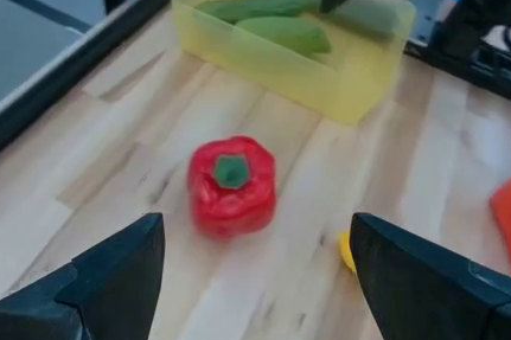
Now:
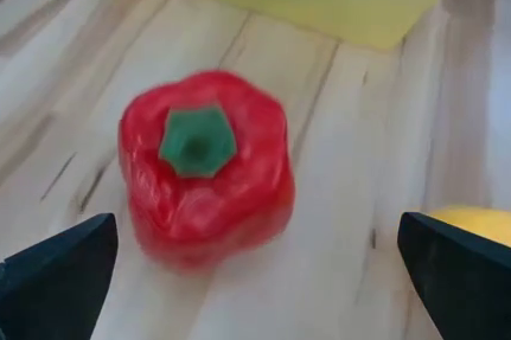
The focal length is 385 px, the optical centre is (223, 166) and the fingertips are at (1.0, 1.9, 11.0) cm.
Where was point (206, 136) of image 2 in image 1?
[236, 169]
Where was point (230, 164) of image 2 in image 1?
[246, 184]
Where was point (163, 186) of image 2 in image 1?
[212, 191]
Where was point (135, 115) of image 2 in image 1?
[201, 154]
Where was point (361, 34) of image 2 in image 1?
[334, 113]
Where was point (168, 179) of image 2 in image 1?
[215, 188]
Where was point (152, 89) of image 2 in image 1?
[210, 142]
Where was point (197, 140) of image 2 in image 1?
[231, 171]
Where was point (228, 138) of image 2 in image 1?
[246, 171]
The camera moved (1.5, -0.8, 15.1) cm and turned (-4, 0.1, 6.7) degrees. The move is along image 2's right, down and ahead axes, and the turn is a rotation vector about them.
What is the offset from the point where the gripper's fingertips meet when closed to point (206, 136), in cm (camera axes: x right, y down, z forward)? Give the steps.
Match in image 1: (236, 169)
Lens distortion: small
With the camera's turn undone = (236, 169) rotated by (4, -0.1, -6.7) degrees = (234, 141)
Shift in x = 234 − 206 = 28 px
Pixels from centre = 234 − 223 = 11 px
Depth = (focal length × move right − pixels from centre × move ahead) / shift = (385 × 1.5 − 11 × 15.1) / 28 = (577.5 − 166.1) / 28 = 411.4 / 28 = 14.7 cm
Right of the camera = (x − centre x) × depth / focal length = (206 − 223) × 14.7 / 385 = -0.6 cm
Down from the camera = (y − centre y) × depth / focal length = (136 − 166) × 14.7 / 385 = -1.1 cm
From the fingertips = (right, down, depth) − fingertips = (-0.6, -1.1, 14.7) − (1.0, 1.9, 11.0) = (-1.6, -3.0, 3.7) cm
Is that point where the fingertips would close? no
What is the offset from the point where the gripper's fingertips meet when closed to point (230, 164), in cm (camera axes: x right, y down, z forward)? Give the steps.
Match in image 1: (246, 184)
Lens distortion: small
With the camera's turn undone = (246, 184) rotated by (4, -0.1, -6.7) degrees = (246, 154)
Shift in x = 246 − 230 = 16 px
Pixels from centre = 246 − 223 = 23 px
Depth = (focal length × move right − pixels from centre × move ahead) / shift = (385 × 1.5 − 23 × 15.1) / 16 = (577.5 − 347.3) / 16 = 230.2 / 16 = 14.4 cm
Right of the camera = (x − centre x) × depth / focal length = (230 − 223) × 14.4 / 385 = 0.3 cm
Down from the camera = (y − centre y) × depth / focal length = (164 − 166) × 14.4 / 385 = -0.1 cm
From the fingertips = (right, down, depth) − fingertips = (0.3, -0.1, 14.4) − (1.0, 1.9, 11.0) = (-0.7, -2.0, 3.4) cm
Is that point where the fingertips would close? no
